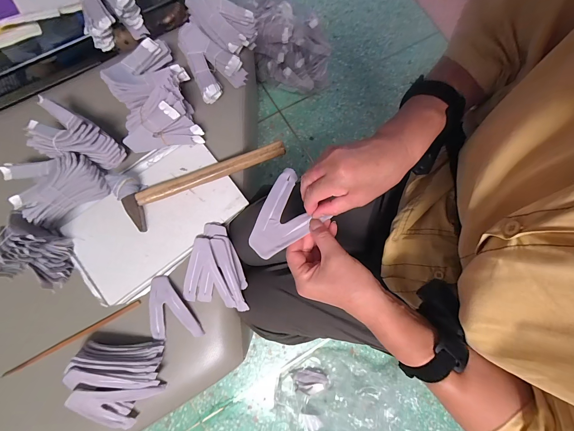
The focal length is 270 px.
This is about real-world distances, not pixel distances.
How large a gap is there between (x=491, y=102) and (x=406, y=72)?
896 millimetres

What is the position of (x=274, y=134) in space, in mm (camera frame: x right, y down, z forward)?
(-46, -285, 951)

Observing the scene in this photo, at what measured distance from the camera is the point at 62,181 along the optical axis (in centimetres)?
43.2

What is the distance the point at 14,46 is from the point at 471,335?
31.77 inches

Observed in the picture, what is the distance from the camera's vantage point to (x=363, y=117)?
3.295ft

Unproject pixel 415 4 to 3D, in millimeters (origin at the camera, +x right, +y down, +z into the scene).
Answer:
(554, -906, 1157)

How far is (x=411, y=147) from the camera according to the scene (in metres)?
0.28

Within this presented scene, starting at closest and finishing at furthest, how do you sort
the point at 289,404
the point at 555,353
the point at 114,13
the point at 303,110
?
the point at 555,353
the point at 114,13
the point at 289,404
the point at 303,110

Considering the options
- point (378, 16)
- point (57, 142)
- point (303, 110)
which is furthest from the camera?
point (378, 16)

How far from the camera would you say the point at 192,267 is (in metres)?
0.47

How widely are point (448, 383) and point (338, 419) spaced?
617 mm

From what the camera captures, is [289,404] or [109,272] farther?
[289,404]

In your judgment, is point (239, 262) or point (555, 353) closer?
point (555, 353)

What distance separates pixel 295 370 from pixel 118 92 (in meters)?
0.82

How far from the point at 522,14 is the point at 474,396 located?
1.242 feet

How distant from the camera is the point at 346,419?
72.4cm

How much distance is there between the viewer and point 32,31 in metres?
0.48

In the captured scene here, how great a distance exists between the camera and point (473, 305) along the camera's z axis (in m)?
0.23

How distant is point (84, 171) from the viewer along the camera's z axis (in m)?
0.45

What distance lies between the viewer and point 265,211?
317mm

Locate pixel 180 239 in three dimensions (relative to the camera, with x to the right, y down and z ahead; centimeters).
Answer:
(-18.9, 4.2, 47.8)

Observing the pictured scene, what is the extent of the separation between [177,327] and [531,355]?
18.17 inches

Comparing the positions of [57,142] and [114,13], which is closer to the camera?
[57,142]
